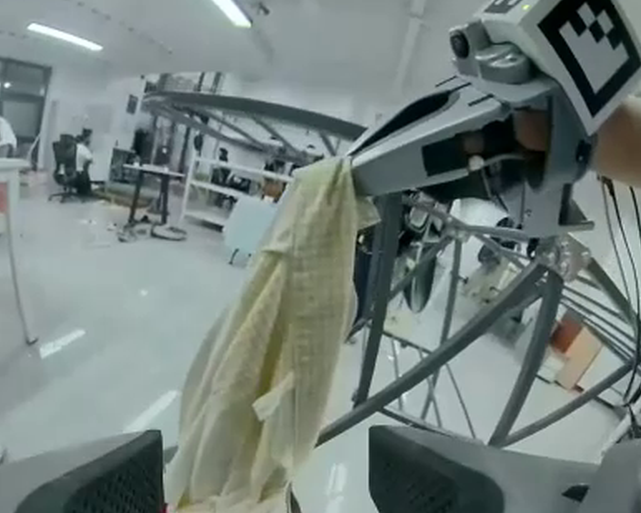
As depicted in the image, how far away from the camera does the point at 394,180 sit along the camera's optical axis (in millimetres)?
148

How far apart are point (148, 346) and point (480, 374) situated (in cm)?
269.1

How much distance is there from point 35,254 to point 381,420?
2689 millimetres

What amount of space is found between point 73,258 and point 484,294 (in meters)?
5.187

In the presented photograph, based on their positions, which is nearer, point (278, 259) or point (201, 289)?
point (278, 259)

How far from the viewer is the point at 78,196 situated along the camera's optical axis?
321.5 centimetres

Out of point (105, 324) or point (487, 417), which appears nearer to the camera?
point (105, 324)

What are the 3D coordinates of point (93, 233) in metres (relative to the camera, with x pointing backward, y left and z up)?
(-2.011, 2.331, 0.363)

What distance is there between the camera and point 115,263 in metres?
1.588

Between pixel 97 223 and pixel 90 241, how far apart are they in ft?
2.571

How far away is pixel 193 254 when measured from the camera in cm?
233.0

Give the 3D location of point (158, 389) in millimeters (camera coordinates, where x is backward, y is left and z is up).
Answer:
(-748, 619, -506)

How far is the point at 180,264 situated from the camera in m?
1.995

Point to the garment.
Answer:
(264,382)

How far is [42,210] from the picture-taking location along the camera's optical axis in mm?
2220

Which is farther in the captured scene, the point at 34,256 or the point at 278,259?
the point at 34,256

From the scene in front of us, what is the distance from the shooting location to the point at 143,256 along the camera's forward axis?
1.886 metres

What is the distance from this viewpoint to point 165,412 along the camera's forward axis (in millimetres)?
666
